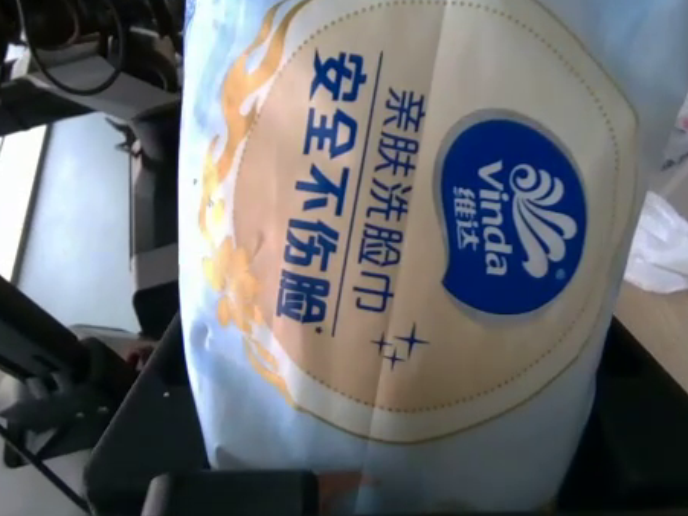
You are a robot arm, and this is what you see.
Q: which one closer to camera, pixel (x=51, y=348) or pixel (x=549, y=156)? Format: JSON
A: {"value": "pixel (x=549, y=156)"}
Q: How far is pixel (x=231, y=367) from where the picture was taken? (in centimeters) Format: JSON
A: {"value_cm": 6.8}
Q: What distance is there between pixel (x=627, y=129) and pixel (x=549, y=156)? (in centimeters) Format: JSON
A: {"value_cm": 1.2}
